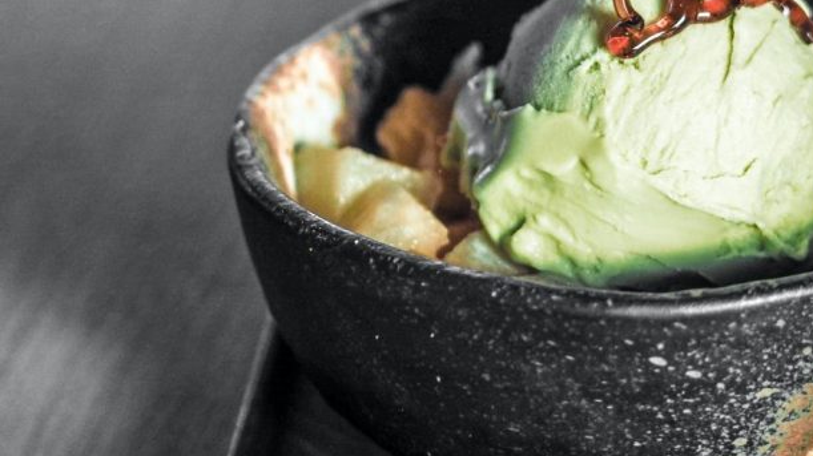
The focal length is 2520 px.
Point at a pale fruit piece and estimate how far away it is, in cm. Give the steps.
Position in the image: (350, 178)
Edge pixels: (296, 177), (437, 181)
Size in pixels = √((437 - 296)² + (181 - 177)²) = 141 px
True size ≈ 2.4 cm
Depth = focal length × true size / size in pixels = 2520 × 2.4 / 141 = 42.9 cm
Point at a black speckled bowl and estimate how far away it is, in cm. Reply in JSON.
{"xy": [628, 355], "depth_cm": 37.2}
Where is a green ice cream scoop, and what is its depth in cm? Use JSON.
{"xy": [653, 134], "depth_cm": 41.8}
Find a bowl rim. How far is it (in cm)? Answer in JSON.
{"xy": [620, 298], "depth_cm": 37.2}
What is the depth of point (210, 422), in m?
0.44
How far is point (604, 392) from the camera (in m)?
0.38
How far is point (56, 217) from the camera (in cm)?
50.4
